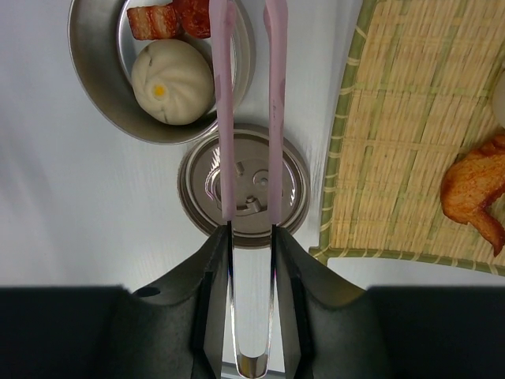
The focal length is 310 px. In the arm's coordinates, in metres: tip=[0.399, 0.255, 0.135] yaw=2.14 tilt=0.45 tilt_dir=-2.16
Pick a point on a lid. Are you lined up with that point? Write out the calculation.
Lid: at (199, 185)
Where the gripper would land: (280, 153)
Gap right in the image: about -0.071 m
Gap up in the image: about -0.034 m
Image right, in the arm's axes = (cos(yaw), sin(yaw)) = (cos(2.14), sin(2.14)) = (-0.539, 0.842)
Image up, in the arm's axes = (-sin(yaw), cos(yaw)) = (-0.842, -0.539)
Move = gap right * image right + gap up * image up = -0.071 * (-0.539, 0.842) + (-0.034) * (-0.842, -0.539) = (0.067, -0.041) m
Target = tip + move = (0.399, 0.255) + (0.067, -0.041) = (0.466, 0.214) m
Distance to move = sqrt(0.067^2 + (-0.041)^2) = 0.079 m
Lined up (within 0.02 m)? 0.079 >= 0.02, so no
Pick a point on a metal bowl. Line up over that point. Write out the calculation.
Metal bowl: at (104, 47)
Where the gripper would land: (280, 153)
Gap right in the image: about -0.128 m
Gap up in the image: about 0.080 m
Image right, in the arm's axes = (cos(yaw), sin(yaw)) = (cos(2.14), sin(2.14)) = (-0.539, 0.842)
Image up, in the arm's axes = (-sin(yaw), cos(yaw)) = (-0.842, -0.539)
Move = gap right * image right + gap up * image up = -0.128 * (-0.539, 0.842) + 0.080 * (-0.842, -0.539) = (0.002, -0.151) m
Target = tip + move = (0.399, 0.255) + (0.002, -0.151) = (0.401, 0.104) m
Distance to move = sqrt(0.002^2 + (-0.151)^2) = 0.151 m
Lined up before moving (within 0.02 m)? 0.151 >= 0.02, so no
